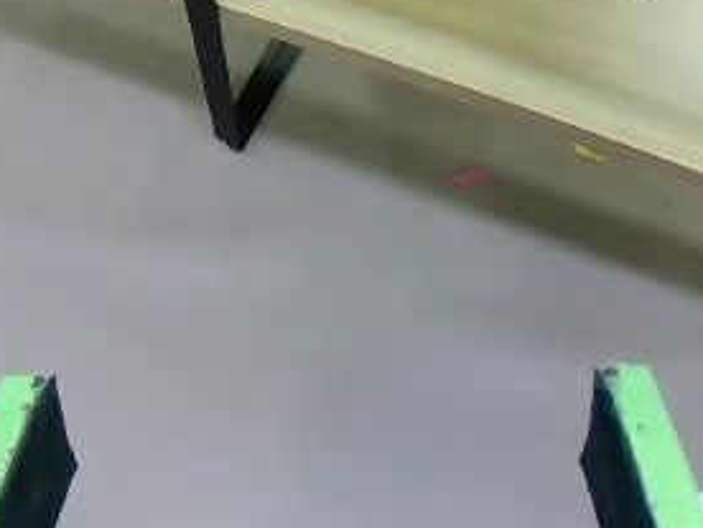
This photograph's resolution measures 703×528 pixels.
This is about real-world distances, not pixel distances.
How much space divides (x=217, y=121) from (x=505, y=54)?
22.0 cm

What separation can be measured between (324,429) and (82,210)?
0.227 meters

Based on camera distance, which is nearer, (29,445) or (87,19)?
(29,445)

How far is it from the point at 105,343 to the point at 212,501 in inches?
4.95

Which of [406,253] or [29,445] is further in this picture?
[406,253]

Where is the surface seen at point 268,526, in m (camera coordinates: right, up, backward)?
(-0.048, -0.159, -0.542)

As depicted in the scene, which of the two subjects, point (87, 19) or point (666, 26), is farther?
point (87, 19)

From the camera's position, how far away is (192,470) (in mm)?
555

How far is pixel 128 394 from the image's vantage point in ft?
1.880

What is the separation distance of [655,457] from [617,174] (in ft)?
1.809

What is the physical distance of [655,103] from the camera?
46.7 centimetres

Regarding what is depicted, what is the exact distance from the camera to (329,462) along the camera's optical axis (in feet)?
1.830

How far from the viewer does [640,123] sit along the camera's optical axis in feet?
1.513

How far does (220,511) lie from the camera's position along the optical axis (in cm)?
54.5

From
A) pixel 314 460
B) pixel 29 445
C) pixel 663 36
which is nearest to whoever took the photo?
pixel 29 445

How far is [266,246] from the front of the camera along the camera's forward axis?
61.3 centimetres

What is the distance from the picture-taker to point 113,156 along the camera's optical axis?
640 mm

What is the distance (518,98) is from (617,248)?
0.614 ft

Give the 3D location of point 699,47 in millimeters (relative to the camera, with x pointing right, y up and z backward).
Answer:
(196, 117, -482)

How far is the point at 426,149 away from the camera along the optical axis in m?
0.642

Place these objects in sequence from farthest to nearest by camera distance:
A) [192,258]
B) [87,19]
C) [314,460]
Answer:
[87,19] → [192,258] → [314,460]

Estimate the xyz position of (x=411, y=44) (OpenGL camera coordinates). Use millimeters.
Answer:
(32, 116, -482)

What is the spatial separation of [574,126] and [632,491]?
37.4 cm
